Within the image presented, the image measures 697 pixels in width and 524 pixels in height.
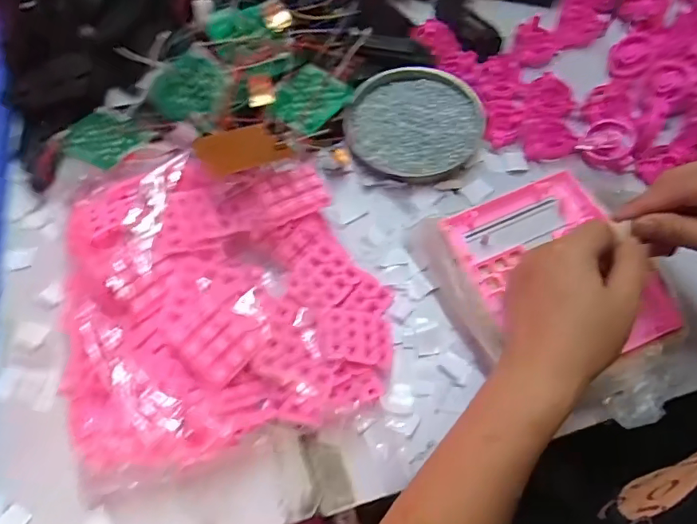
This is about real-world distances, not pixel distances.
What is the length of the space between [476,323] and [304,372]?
150mm

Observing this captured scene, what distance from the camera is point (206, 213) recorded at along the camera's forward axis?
17.23 inches

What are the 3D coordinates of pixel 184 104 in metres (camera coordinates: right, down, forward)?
(-0.166, -0.160, 0.511)

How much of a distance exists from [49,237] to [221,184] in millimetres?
198

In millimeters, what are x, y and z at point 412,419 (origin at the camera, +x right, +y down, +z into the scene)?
(52, 129, 412)

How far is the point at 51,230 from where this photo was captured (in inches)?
19.86

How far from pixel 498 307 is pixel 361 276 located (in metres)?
0.12

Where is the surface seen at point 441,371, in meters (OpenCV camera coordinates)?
(0.079, 0.093, 0.429)

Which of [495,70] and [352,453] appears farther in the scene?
[495,70]

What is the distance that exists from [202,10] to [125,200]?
0.681 feet

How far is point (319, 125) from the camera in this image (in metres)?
0.49

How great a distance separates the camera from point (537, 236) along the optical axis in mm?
445

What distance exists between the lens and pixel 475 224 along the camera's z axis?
449mm

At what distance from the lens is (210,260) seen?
0.42 meters

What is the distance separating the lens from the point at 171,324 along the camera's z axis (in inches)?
15.41

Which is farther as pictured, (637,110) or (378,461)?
(637,110)

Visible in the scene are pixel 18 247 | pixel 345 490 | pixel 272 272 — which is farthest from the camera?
pixel 18 247

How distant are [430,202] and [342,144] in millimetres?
106

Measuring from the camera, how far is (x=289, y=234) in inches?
17.57

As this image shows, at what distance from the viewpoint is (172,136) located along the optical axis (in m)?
0.49

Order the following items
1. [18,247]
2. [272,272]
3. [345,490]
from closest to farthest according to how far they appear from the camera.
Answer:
[345,490] → [272,272] → [18,247]

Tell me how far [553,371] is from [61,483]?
1.267 feet

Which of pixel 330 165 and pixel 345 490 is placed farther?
pixel 330 165
